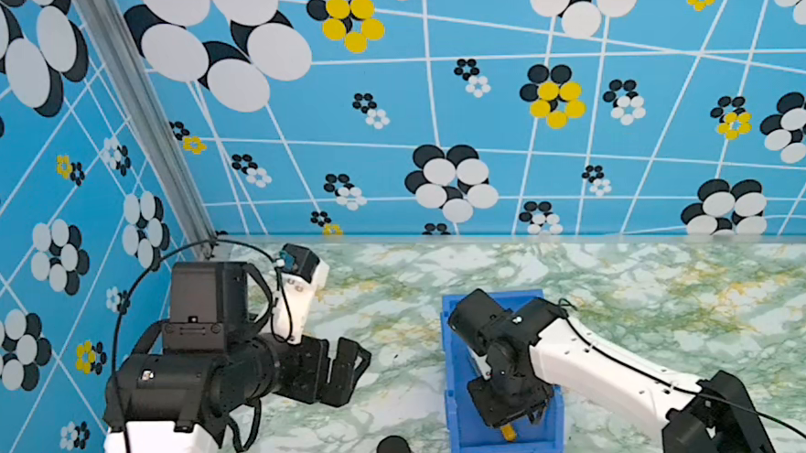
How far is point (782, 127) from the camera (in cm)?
108.8
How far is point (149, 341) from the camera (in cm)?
54.7
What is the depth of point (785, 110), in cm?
106.5
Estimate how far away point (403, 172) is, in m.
1.17
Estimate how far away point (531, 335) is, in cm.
71.2
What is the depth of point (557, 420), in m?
0.89
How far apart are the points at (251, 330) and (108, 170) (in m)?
0.49
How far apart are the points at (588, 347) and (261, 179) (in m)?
0.74
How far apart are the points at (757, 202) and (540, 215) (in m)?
0.39
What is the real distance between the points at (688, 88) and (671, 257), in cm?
30.2
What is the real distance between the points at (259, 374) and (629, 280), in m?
0.73
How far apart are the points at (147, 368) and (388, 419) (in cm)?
53.2
